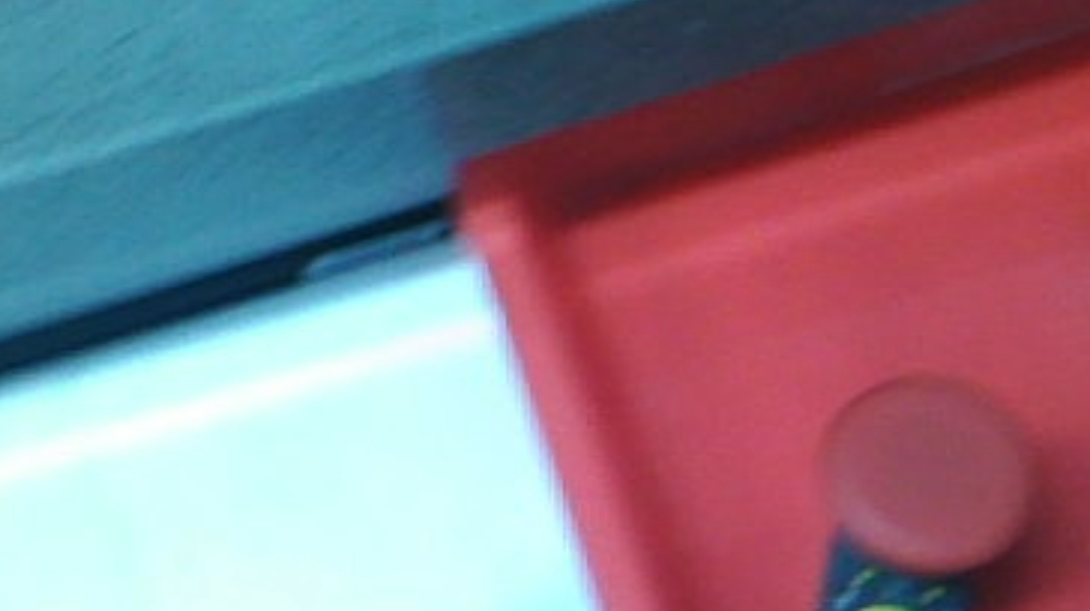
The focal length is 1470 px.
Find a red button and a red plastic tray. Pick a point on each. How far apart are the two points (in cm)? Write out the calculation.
Red button: pixel (929, 468), depth ≈ 26.8 cm
Red plastic tray: pixel (1085, 223), depth ≈ 36.3 cm
Gap in the image plane ≈ 8.5 cm
Depth gap = 36.3 - 26.8 = 9.5 cm
Distance = √(gap in the image plane² + depth gap²) = √(8.5² + 9.5²) = 12.7 cm
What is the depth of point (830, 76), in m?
0.353
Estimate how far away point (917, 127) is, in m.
0.379
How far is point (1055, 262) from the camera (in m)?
0.360
